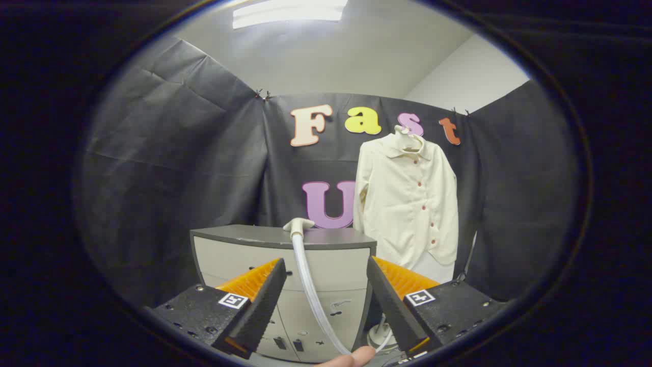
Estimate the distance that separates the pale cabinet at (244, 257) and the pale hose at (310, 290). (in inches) Estimated: 7.5 inches.
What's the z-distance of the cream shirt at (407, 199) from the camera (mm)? Close to 528 millimetres.
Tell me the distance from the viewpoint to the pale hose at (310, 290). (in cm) The pale hose at (310, 290) sits about 26.1 centimetres away.
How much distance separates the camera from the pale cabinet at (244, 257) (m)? Depth: 0.338 metres.
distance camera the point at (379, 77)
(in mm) Close to 1838 millimetres.
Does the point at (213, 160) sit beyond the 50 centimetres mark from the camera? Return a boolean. True
